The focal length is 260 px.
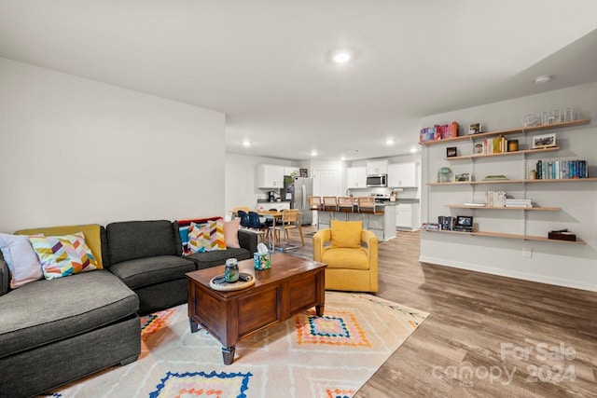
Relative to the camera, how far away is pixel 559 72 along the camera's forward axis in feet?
9.29

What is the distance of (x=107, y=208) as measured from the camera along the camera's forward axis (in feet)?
10.3

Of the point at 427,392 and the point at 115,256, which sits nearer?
the point at 427,392

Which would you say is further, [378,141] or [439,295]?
[378,141]

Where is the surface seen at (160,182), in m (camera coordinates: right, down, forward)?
(-1.87, -0.23, 3.55)

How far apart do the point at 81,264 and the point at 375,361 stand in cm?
269

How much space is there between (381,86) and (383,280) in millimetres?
2550

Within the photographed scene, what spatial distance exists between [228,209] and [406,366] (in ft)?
22.4

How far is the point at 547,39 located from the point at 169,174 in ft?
14.0

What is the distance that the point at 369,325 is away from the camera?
7.89ft

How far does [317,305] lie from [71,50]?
330cm

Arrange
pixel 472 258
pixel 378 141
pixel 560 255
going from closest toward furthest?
pixel 560 255, pixel 472 258, pixel 378 141

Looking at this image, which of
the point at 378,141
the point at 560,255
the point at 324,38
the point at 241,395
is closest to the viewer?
the point at 241,395

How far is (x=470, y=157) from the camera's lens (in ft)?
12.8

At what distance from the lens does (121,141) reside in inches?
127

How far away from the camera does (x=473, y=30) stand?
2092 millimetres

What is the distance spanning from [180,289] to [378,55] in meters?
3.10

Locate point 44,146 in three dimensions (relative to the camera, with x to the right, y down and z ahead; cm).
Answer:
(-264, -54, 271)

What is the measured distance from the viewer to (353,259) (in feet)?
10.3

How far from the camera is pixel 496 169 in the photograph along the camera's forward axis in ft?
12.7

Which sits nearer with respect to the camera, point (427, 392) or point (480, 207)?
point (427, 392)

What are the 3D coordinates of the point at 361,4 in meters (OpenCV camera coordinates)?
(0.43, -1.34, 1.80)

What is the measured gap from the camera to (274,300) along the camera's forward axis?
2143 millimetres
